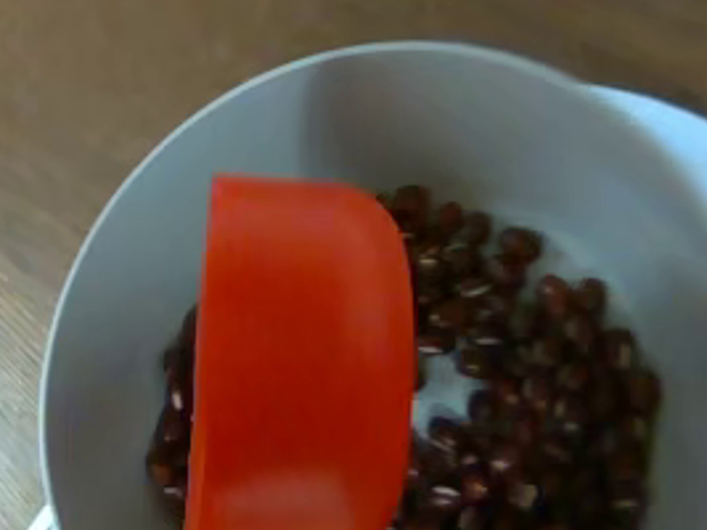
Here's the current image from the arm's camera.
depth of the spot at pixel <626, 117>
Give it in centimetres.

14.7 centimetres

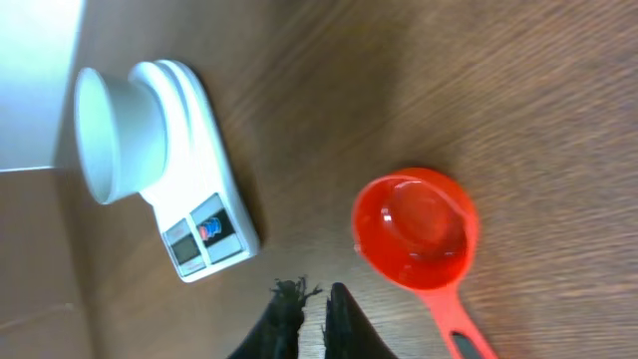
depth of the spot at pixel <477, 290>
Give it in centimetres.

16.1 centimetres

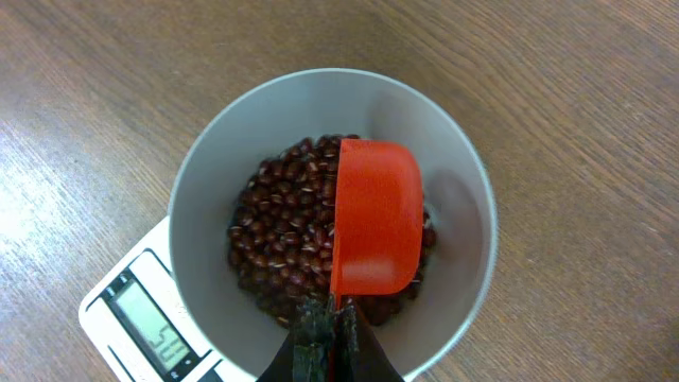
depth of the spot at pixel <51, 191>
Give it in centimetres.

22.6 centimetres

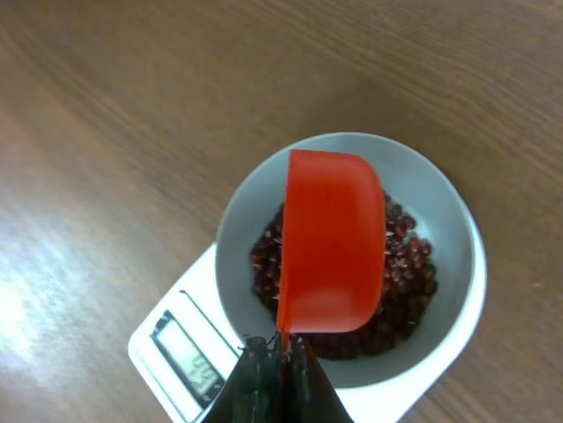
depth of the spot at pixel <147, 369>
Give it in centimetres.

27.1 centimetres

